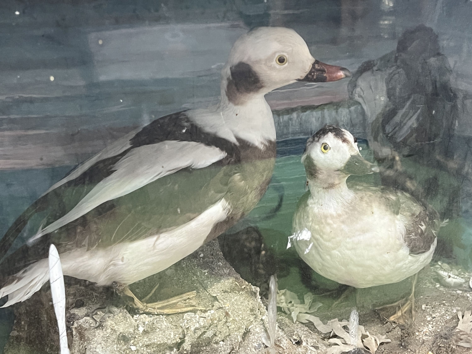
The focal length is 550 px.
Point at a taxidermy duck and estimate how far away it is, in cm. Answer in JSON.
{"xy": [358, 220], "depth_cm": 47.3}
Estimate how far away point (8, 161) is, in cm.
41.9
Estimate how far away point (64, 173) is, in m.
0.427
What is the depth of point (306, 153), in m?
0.460
